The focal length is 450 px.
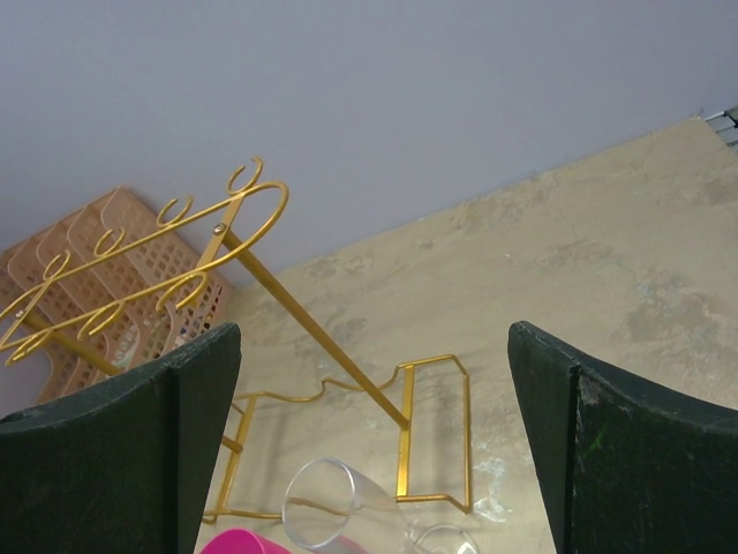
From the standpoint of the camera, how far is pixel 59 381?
86.1 cm

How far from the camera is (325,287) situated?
0.757m

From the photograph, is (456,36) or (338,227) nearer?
(456,36)

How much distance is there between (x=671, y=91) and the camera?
586mm

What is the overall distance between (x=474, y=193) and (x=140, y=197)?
0.555m

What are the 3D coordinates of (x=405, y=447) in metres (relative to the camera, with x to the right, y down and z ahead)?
(0.029, 0.164, 0.452)

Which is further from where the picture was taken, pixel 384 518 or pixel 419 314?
pixel 419 314

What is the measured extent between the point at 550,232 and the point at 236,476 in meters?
0.526

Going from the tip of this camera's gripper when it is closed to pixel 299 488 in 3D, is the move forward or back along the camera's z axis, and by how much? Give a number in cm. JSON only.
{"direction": "forward", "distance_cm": 14.8}

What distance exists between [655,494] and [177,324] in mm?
782

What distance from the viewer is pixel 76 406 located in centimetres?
8.1

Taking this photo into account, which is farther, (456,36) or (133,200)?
(133,200)

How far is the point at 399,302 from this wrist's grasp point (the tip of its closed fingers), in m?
0.504

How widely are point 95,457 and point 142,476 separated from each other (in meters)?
0.018

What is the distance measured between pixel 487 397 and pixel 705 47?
1.651ft

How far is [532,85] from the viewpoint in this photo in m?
0.594

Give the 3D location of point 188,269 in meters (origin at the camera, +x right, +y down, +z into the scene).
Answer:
(-0.338, -0.025, 0.812)

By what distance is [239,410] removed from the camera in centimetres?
65.6

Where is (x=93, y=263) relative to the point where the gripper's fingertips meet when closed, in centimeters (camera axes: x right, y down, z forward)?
(-23.9, -3.2, 23.2)

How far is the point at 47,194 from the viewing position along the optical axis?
0.762 meters

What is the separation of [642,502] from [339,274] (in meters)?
0.697

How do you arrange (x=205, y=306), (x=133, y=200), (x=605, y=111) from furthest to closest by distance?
(x=205, y=306) → (x=133, y=200) → (x=605, y=111)

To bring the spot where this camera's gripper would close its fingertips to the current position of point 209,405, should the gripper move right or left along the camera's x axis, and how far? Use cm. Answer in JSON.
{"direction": "left", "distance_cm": 4.4}

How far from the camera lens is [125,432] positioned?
8.3 cm

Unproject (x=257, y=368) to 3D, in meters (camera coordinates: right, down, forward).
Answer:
(-0.187, 0.134, 0.713)

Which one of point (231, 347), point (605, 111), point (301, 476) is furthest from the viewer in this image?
point (605, 111)

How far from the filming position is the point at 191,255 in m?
0.828
